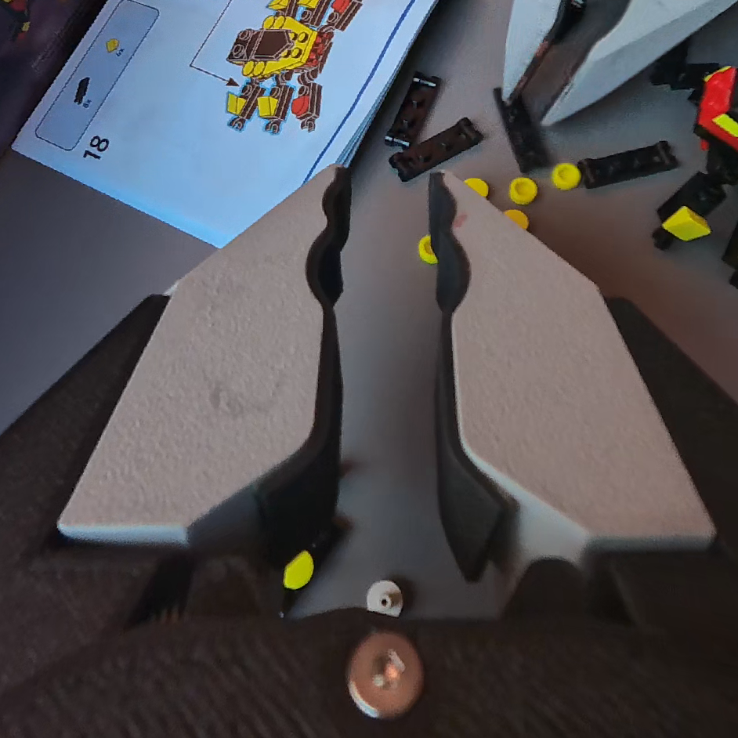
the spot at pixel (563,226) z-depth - 17.7 cm
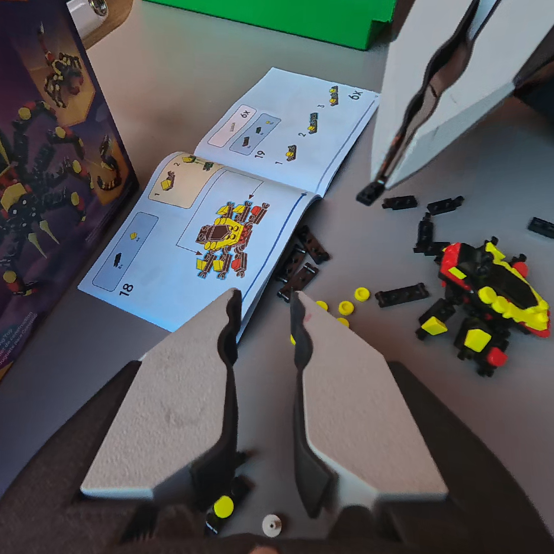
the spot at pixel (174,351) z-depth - 9.5 cm
